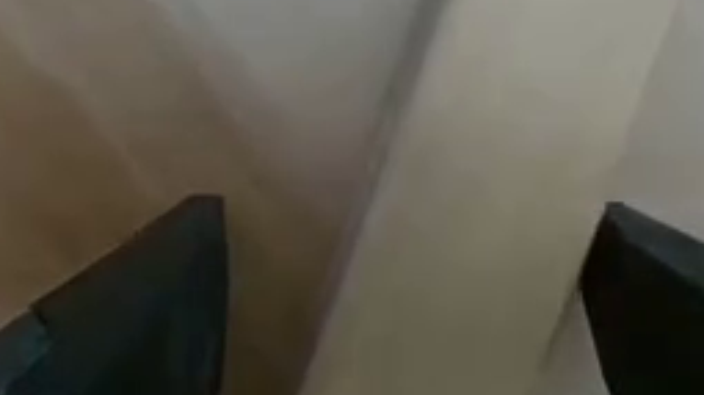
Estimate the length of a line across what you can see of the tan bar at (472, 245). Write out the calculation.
Physical size ~ 2.5 cm
Edges: (363, 205), (576, 283)
Size in pixels = sqrt((576 - 363)**2 + (283 - 205)**2) = 227 px
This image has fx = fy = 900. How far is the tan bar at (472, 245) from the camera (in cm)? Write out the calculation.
Distance from the camera = focal length * physical size / size in pixels = 900 * 2.5 / 227 = 9.9 cm
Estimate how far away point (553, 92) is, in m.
0.097
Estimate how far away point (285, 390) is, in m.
0.112
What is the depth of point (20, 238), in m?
0.109
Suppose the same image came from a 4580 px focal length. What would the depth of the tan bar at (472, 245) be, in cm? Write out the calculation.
Distance from the camera = focal length * physical size / size in pixels = 4580 * 2.5 / 227 = 50.4 cm
